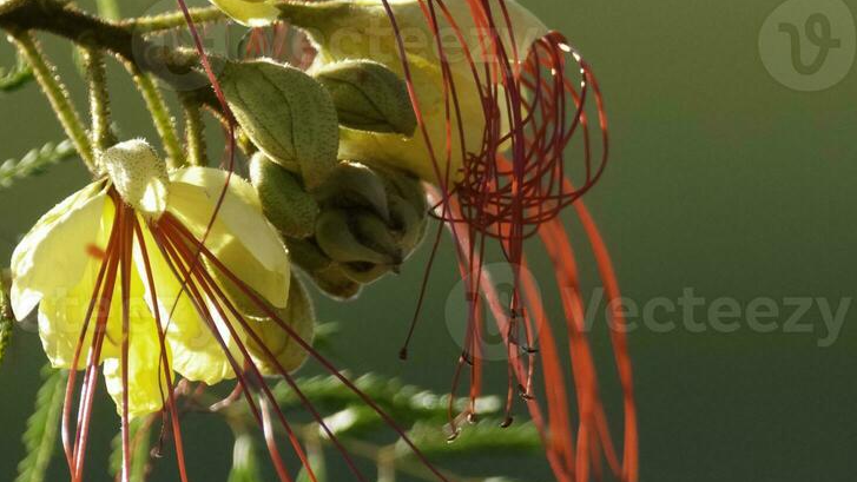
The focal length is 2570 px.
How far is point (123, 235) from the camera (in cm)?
25.4
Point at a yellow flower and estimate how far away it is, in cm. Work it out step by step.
Pixel: (158, 276)
Endpoints: (12, 262), (304, 294)
Apparent size = sqrt((304 - 12)^2 + (294 - 262)^2) = 294 px
Physical size ≈ 2.9 cm
Distance = focal length * physical size / apparent size = 2570 * 2.9 / 294 = 25.4 cm
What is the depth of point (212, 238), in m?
0.253
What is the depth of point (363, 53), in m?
0.258
